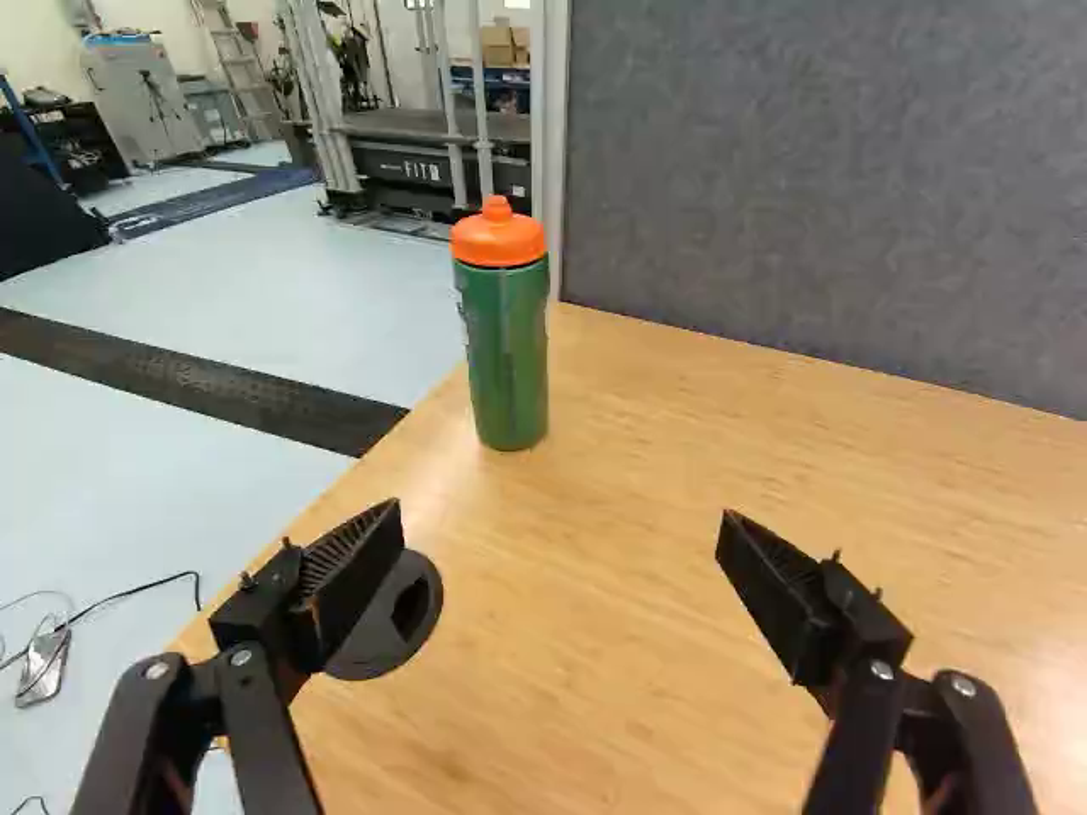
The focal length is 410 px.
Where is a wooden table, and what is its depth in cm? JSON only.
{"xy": [680, 460], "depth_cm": 41.2}
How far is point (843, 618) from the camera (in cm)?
11.3
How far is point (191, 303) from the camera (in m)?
2.112
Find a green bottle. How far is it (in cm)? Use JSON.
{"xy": [506, 355], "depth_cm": 33.1}
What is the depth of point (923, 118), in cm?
39.3
